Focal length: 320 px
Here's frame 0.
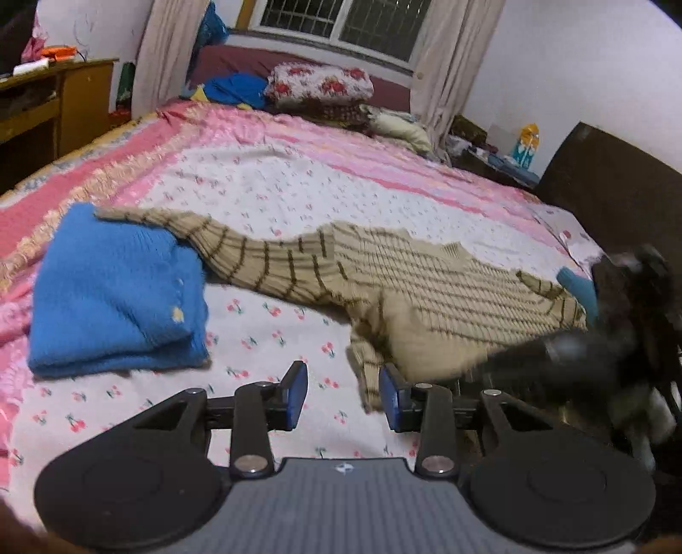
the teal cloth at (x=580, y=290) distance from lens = 56 cm
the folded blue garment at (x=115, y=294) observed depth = 22 cm
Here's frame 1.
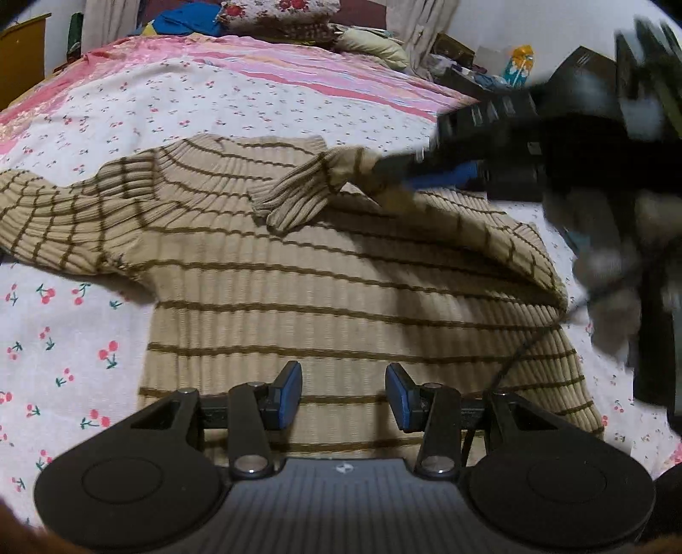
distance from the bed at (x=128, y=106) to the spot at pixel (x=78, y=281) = 28 cm
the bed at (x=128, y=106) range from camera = 27 cm
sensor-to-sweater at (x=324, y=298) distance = 20 cm
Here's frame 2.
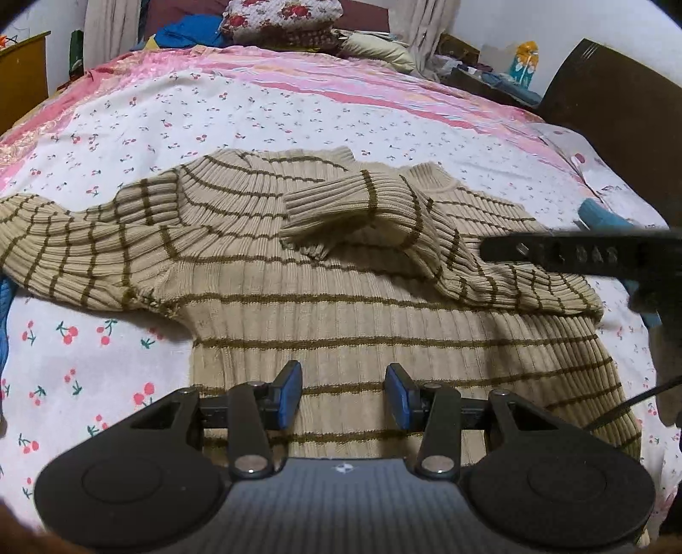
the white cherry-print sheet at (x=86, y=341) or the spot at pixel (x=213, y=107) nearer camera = The white cherry-print sheet at (x=86, y=341)
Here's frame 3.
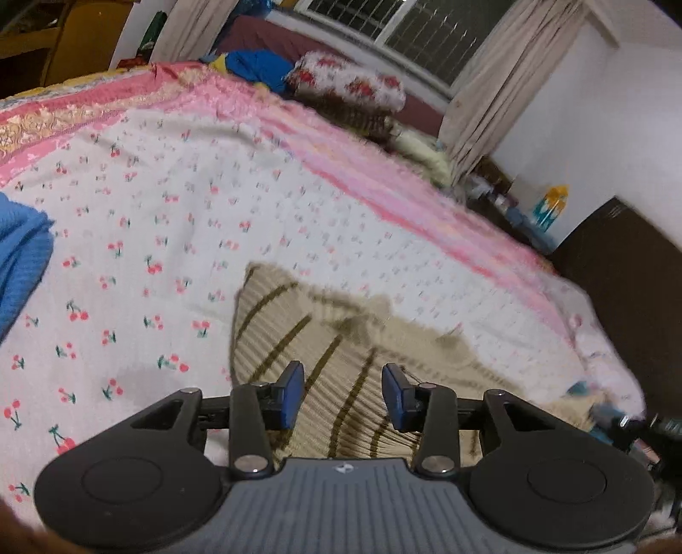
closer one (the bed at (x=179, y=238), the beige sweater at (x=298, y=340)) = The beige sweater
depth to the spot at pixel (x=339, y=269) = 36 cm
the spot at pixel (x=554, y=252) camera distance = 143 cm
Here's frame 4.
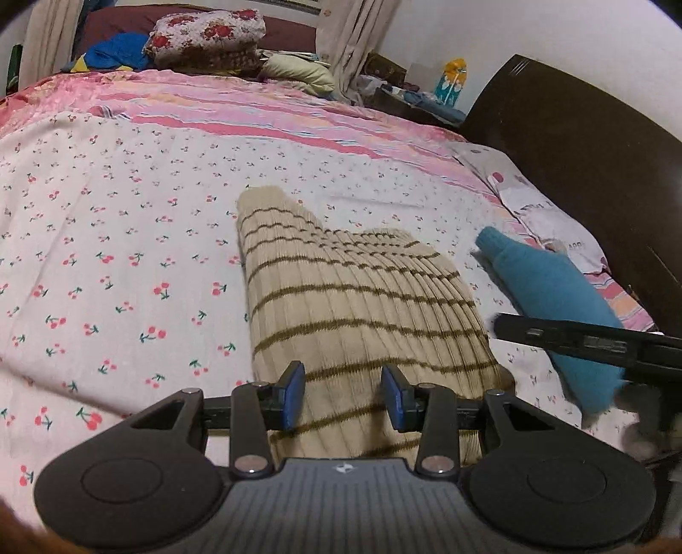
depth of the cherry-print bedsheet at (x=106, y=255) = 21 cm
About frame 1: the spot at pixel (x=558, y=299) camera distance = 28 cm
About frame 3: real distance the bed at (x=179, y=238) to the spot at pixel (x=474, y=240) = 79 cm
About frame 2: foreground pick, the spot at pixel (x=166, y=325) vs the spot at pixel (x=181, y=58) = The spot at pixel (x=166, y=325)
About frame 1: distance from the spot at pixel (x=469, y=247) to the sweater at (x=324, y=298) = 14 cm
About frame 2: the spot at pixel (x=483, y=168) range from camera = 46 cm
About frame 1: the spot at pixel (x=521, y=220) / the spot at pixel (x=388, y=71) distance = 76 cm
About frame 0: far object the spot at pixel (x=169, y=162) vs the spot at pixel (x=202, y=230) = The spot at pixel (x=169, y=162)
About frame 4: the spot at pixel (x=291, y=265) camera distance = 21 cm
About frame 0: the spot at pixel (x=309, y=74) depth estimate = 145 cm
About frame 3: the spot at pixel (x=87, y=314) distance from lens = 15 cm
